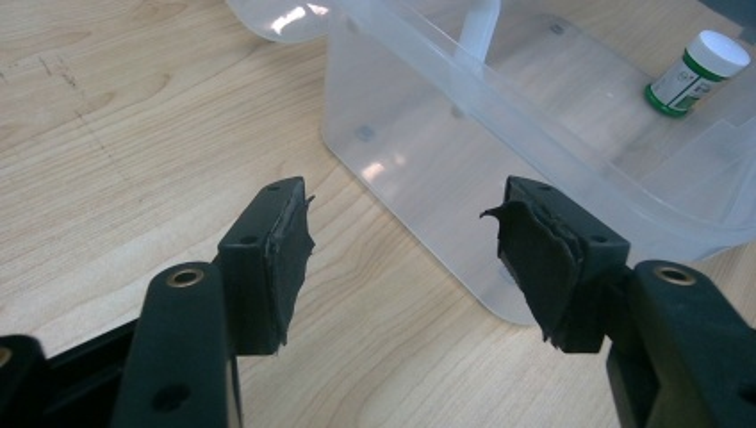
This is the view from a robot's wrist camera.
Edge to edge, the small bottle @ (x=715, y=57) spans 3cm.
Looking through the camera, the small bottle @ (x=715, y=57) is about 28cm away.
